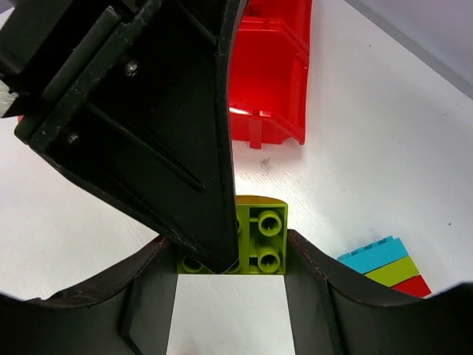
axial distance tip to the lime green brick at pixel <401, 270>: 59 mm
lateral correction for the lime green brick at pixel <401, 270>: right
